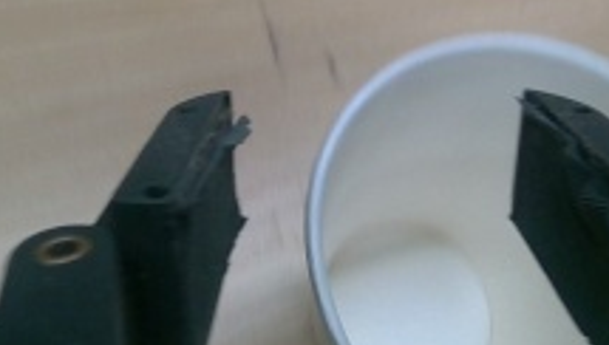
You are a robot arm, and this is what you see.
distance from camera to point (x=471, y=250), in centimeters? 22.3
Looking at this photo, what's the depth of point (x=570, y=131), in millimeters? 88
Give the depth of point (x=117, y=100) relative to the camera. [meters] 0.233
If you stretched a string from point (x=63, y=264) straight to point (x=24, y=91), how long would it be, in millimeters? 186
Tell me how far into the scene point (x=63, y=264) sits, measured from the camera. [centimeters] 6.7
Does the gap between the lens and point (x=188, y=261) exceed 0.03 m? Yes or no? yes
